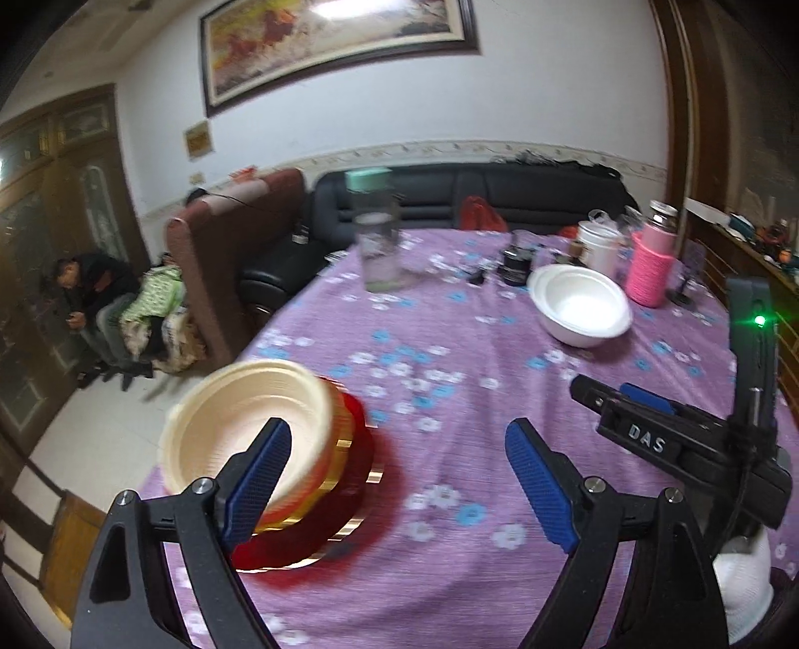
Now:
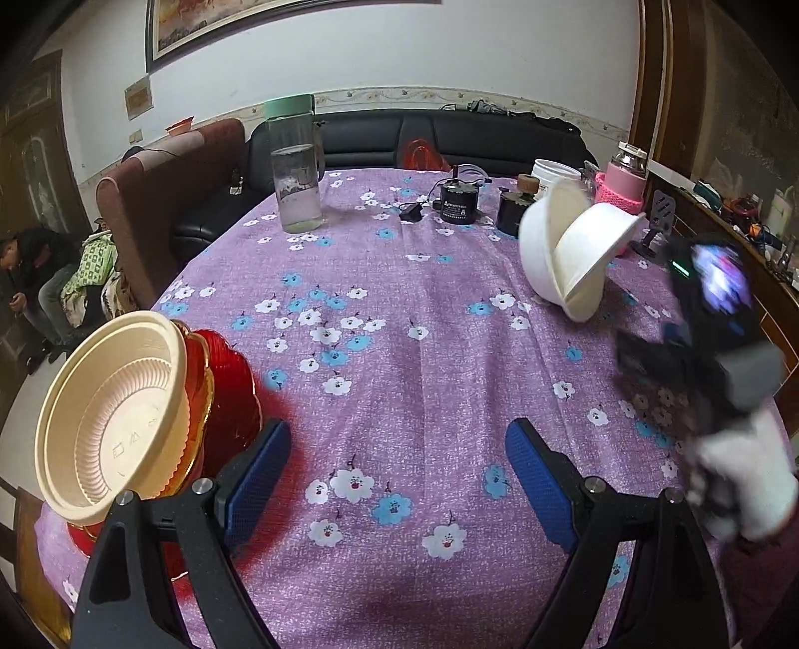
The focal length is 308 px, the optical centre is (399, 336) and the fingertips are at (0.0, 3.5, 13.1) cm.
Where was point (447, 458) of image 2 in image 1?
[512, 477]
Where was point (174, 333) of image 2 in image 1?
[317, 380]
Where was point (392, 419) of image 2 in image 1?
[471, 449]
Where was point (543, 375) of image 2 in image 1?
[587, 415]
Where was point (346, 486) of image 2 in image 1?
[437, 497]
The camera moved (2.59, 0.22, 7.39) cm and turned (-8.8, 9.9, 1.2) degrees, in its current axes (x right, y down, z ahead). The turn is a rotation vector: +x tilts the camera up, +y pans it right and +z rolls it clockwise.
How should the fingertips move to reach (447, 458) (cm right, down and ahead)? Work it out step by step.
In image 1: (512, 477)
Lens distortion: too large to triangulate
Estimated depth ≈ 19.3 cm
Right of the camera ≈ 3.2 cm
Down from the camera ≈ 8.2 cm
Offset = (right, down, depth) - fingertips = (3.2, 8.2, 19.3) - (0.0, 3.5, 13.1) = (3.2, 4.7, 6.2) cm
Is that point where the fingertips would close? no
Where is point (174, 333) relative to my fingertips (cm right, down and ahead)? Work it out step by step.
In image 1: (317, 380)
Lens distortion: too large to triangulate
Estimated depth ≈ 13.8 cm
Right of the camera ≈ -12.5 cm
Down from the camera ≈ -0.1 cm
Offset = (right, down, depth) - fingertips = (-12.5, -0.1, 13.8) - (0.0, 3.5, 13.1) = (-12.5, -3.6, 0.7) cm
Is that point where the fingertips would close? no
